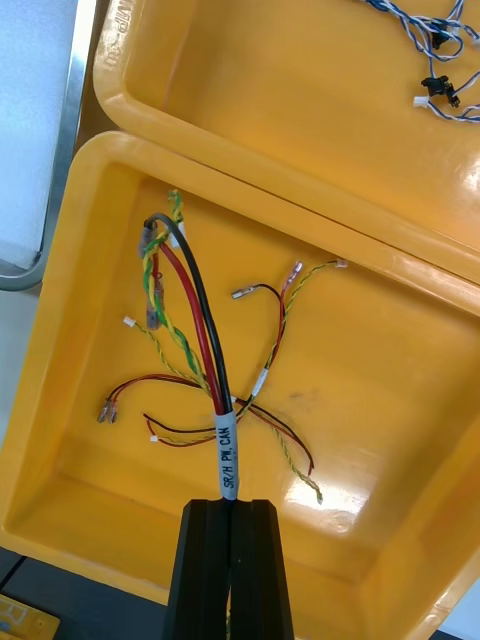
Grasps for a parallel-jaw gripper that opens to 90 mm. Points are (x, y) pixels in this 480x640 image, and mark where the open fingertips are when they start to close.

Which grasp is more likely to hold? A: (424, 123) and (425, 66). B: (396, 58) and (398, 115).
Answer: A

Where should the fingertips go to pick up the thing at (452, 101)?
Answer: [[432, 127], [442, 60]]

